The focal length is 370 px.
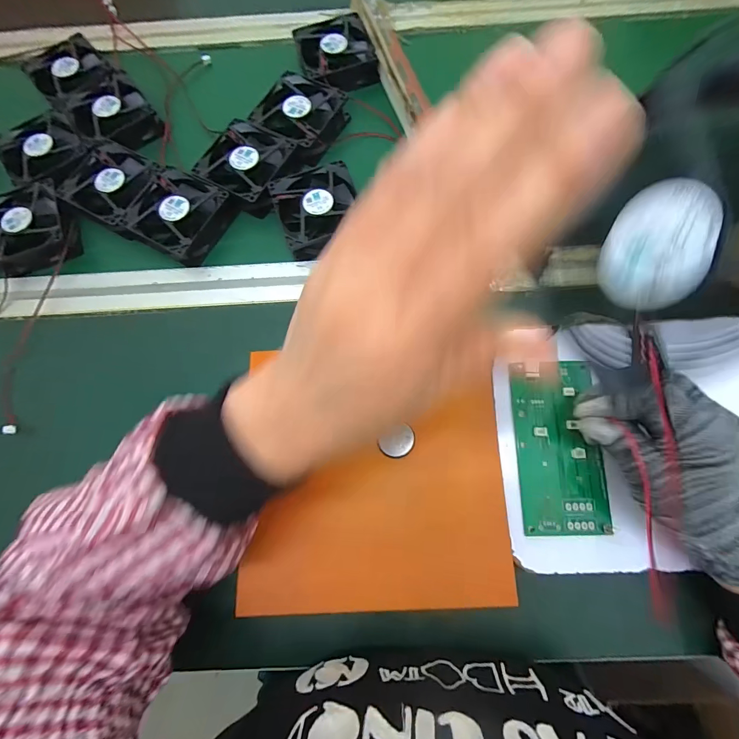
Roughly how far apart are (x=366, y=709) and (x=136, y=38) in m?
0.697

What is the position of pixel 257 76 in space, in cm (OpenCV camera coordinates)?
(-13.1, -35.1, 46.4)

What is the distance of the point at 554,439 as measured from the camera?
0.914 feet

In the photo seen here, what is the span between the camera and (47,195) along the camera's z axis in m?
0.394

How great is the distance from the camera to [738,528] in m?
0.203

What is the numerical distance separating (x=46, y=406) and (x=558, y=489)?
1.812 feet

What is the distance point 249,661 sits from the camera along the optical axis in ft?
0.903

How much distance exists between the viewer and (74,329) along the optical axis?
47.1 centimetres

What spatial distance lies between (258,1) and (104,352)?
2.694 ft

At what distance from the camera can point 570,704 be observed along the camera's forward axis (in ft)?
0.654

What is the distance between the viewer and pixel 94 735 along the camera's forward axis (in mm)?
170

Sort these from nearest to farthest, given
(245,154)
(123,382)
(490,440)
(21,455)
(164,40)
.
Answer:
1. (490,440)
2. (245,154)
3. (21,455)
4. (164,40)
5. (123,382)

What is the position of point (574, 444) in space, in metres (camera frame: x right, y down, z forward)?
(0.162, 0.059, 0.275)

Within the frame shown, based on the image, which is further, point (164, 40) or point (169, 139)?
point (164, 40)

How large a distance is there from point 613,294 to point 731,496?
0.607 ft

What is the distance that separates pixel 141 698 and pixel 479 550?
218 mm

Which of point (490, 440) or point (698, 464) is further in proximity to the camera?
point (490, 440)

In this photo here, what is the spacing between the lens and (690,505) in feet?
0.663

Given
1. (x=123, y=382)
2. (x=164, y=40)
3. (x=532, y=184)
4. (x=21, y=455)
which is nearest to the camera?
(x=532, y=184)

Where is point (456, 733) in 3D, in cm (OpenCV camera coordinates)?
(4.7, 19.2, 18.3)

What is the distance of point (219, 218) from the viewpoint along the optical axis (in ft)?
1.241

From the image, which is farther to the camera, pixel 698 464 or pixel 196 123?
pixel 196 123

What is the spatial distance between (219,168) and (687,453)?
1.507 feet
